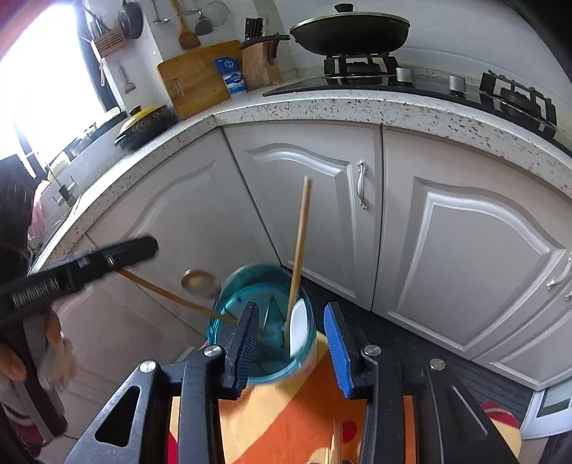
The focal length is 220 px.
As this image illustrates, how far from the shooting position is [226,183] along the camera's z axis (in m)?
0.641

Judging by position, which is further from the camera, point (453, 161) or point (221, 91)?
point (221, 91)

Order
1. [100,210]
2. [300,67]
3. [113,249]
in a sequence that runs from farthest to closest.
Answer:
[300,67], [100,210], [113,249]

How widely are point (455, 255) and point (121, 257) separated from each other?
491 millimetres

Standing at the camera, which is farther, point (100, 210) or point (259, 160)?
point (259, 160)

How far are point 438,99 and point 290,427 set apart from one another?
521mm

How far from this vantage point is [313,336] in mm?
201

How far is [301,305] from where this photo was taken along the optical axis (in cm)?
19.7

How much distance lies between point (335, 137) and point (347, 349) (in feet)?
1.221

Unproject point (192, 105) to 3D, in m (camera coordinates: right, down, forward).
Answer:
(-0.367, -0.568, 0.646)

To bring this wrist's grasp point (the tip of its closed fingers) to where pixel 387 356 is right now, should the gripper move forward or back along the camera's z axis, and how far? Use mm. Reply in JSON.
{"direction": "back", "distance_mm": 58}

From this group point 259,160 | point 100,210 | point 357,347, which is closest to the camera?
point 357,347

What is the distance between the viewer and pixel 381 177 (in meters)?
0.354

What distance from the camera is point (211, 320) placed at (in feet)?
0.773

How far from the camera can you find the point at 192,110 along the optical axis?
0.658 m

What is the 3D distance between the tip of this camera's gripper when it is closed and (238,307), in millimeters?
145

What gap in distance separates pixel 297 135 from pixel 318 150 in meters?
0.055

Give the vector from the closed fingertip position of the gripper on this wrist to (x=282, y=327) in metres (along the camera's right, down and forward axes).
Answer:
(-0.008, 0.053, 0.125)

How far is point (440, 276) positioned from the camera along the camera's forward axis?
40.6 cm

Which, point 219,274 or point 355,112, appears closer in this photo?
point 355,112

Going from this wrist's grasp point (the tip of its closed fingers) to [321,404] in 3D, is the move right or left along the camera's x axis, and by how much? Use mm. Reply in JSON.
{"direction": "right", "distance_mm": 44}

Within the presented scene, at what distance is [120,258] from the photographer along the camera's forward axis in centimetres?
11.1

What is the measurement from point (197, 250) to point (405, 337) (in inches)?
30.56

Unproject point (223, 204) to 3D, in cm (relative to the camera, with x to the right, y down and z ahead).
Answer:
(-20.4, -15.5, 66.4)

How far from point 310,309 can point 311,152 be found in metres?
0.338

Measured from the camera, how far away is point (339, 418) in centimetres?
22.6

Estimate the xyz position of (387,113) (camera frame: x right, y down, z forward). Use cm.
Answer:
(13.8, -19.4, 23.8)
